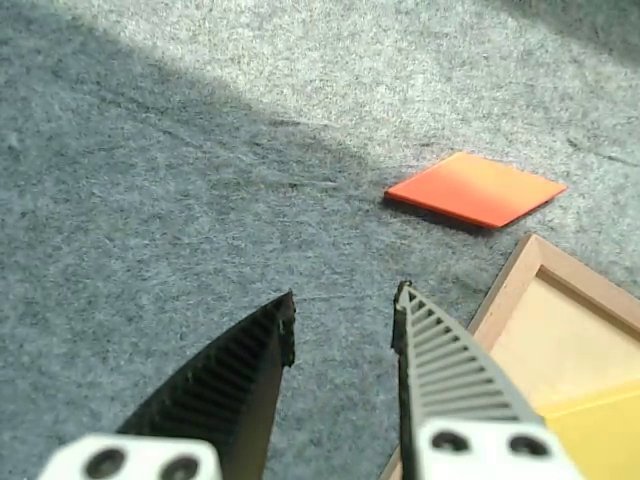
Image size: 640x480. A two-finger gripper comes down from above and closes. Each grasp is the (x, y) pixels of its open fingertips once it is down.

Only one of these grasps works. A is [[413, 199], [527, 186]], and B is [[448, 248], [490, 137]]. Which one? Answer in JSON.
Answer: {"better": "B", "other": "too_narrow"}

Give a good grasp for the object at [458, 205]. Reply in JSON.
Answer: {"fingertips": [[455, 248], [486, 137]]}

